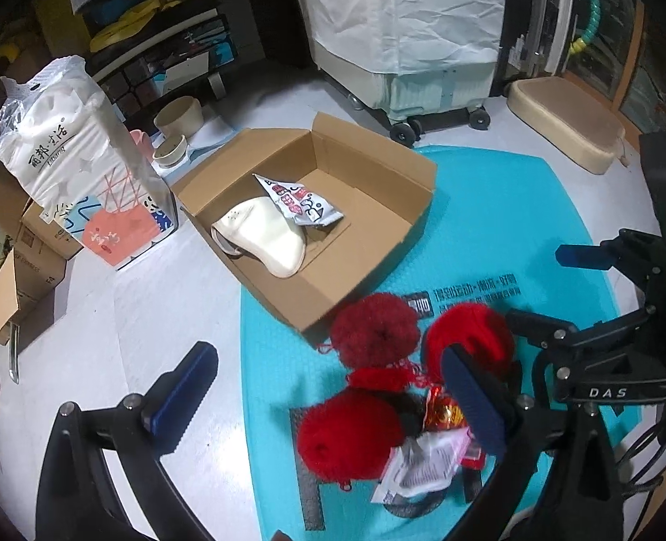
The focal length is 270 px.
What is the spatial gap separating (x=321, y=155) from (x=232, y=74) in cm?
82.6

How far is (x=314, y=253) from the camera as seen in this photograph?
38.9 cm

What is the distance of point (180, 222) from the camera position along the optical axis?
472 millimetres

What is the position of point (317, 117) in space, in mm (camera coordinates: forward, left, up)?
(383, 25, 243)

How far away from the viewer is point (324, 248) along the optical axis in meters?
0.39

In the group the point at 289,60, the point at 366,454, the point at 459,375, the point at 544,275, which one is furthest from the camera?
the point at 289,60

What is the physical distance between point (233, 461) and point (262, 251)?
29.6 cm

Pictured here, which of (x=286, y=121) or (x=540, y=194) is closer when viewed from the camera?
(x=540, y=194)

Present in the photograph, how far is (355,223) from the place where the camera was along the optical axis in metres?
0.41

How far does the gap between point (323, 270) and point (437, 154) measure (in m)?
0.32

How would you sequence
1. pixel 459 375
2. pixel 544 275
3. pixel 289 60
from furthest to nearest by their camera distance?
pixel 289 60 → pixel 544 275 → pixel 459 375

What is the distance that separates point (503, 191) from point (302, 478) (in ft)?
1.79

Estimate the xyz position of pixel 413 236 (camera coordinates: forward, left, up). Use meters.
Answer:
(0.335, -0.103, 0.044)

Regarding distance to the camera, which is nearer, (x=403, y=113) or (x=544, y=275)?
(x=544, y=275)

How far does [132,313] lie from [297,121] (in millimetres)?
556

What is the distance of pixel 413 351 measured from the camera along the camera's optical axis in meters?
0.29

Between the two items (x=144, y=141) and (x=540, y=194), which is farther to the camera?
(x=144, y=141)

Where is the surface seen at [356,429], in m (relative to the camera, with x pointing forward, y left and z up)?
(0.206, -0.020, -0.137)

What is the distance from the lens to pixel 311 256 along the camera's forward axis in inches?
15.25

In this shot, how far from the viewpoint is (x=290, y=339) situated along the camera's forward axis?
0.34m

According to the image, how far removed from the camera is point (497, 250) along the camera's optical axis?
0.36m

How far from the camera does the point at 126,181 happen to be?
325 millimetres

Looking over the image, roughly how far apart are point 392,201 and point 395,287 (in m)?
0.13
